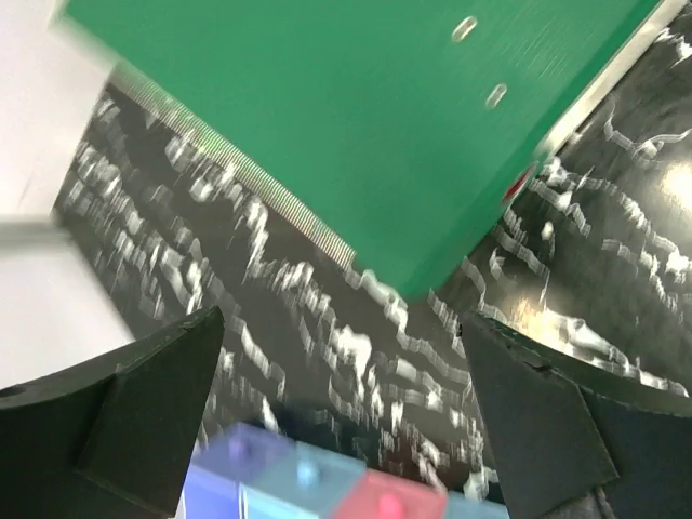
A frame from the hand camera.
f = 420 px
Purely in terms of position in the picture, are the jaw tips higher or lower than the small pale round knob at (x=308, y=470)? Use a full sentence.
In the picture, the jaw tips appear higher than the small pale round knob at (x=308, y=470).

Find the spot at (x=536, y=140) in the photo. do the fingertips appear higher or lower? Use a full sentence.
The fingertips are lower in the photo.

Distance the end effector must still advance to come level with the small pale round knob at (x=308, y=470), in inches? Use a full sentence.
In the pointing direction, the distance still to close between the jaws and the small pale round knob at (x=308, y=470) is 0.4 inches.

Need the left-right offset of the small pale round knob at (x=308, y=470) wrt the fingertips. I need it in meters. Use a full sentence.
The side-to-side move that centers the gripper on the small pale round knob at (x=308, y=470) is 0.029 meters left.

